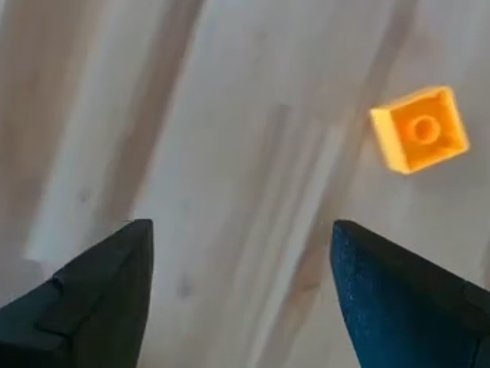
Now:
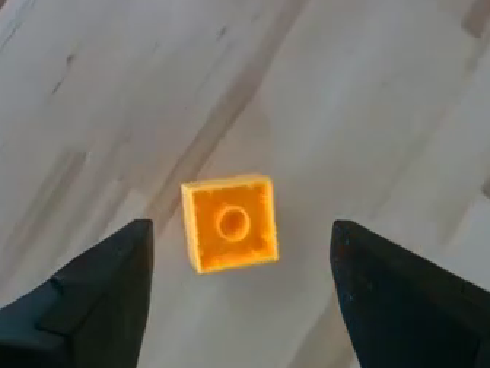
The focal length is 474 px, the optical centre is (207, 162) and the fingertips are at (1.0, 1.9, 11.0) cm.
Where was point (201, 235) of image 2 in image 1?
[402, 144]
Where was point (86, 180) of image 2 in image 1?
[293, 125]
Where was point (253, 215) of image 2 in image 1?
[439, 119]
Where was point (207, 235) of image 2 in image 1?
[406, 143]
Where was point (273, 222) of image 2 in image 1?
[458, 121]
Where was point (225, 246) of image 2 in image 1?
[422, 148]
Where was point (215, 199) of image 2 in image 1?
[406, 113]
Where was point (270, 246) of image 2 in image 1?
[458, 141]
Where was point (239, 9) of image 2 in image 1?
out of view
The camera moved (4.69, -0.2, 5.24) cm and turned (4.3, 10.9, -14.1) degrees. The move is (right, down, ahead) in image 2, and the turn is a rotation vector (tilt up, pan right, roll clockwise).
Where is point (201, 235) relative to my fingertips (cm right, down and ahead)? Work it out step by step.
Match in image 1: (402, 144)
Lens distortion: small
Without the rotation = (402, 144) rotated by (-4.3, -10.9, 14.1) degrees = (299, 214)
Disparity in x = 299 - 201 = 98 px
Pixels from centre = 299 - 207 = 92 px
Depth = (focal length * move right - pixels from centre * move ahead) / disparity = (474 * 4.69 - 92 * 5.24) / 98 = (2223.06 - 482.08) / 98 = 1740.98 / 98 = 17.8 cm
Right of the camera = (x - centre x) * depth / focal length = (201 - 207) * 17.8 / 474 = -0.2 cm
Down from the camera = (y - centre y) * depth / focal length = (235 - 162) * 17.8 / 474 = 2.7 cm
From the fingertips = (right, down, depth) - fingertips = (-0.2, 2.7, 17.8) - (1.0, 1.9, 11.0) = (-1.2, 0.8, 6.8) cm
Between the fingers? no
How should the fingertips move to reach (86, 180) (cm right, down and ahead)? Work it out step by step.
Match in image 1: (293, 125)
Lens distortion: small
Without the rotation = (293, 125) rotated by (-4.3, -10.9, 14.1) degrees = (205, 171)
Disparity in x = 205 - 86 = 119 px
Pixels from centre = 205 - 207 = -2 px
Depth = (focal length * move right - pixels from centre * move ahead) / disparity = (474 * 4.69 - (-2) * 5.24) / 119 = (2223.06 - (-10.48)) / 119 = 2233.54 / 119 = 18.8 cm
Right of the camera = (x - centre x) * depth / focal length = (86 - 207) * 18.8 / 474 = -4.8 cm
Down from the camera = (y - centre y) * depth / focal length = (180 - 162) * 18.8 / 474 = 0.7 cm
From the fingertips = (right, down, depth) - fingertips = (-4.8, 0.7, 18.8) - (1.0, 1.9, 11.0) = (-5.8, -1.2, 7.8) cm
Between the fingers? no
